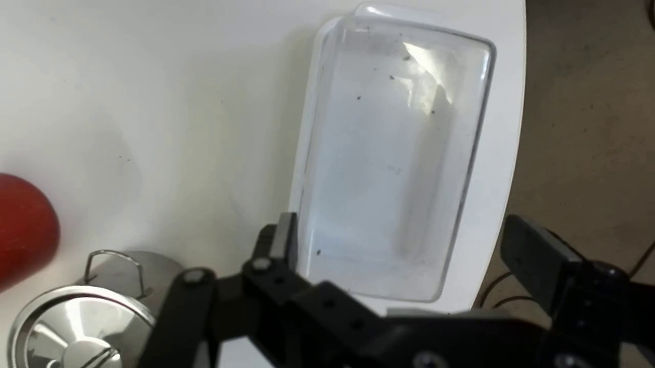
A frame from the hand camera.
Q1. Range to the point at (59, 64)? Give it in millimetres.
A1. about 261 mm

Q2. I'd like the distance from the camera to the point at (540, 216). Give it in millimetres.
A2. about 1089 mm

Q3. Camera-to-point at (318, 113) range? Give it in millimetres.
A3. about 253 mm

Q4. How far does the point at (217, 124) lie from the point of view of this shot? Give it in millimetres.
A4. about 267 mm

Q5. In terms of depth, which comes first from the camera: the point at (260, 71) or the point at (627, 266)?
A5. the point at (260, 71)

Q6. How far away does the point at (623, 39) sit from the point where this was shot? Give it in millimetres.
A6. about 996 mm

